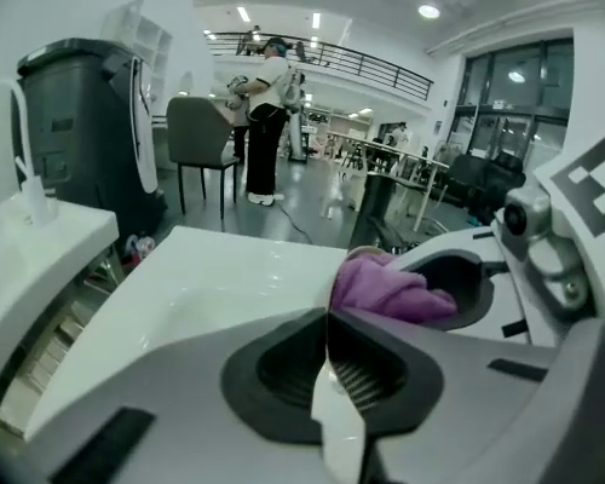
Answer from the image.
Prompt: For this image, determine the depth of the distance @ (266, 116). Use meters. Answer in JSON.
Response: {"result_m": 1.171}

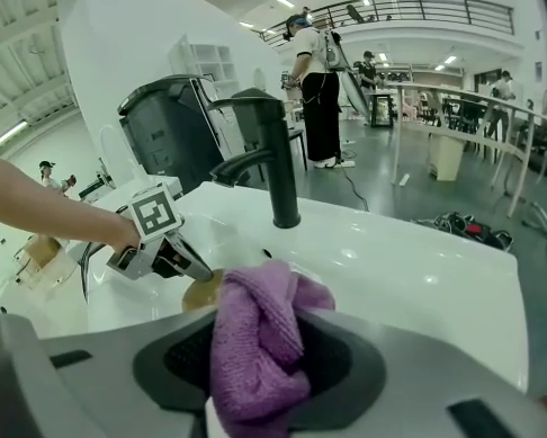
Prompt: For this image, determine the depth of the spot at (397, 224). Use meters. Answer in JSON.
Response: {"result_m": 0.221}

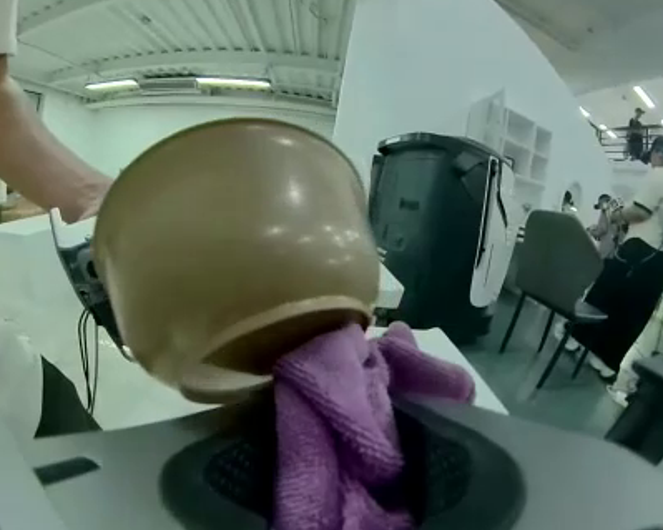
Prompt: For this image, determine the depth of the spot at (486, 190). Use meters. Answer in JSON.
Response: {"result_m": 0.996}

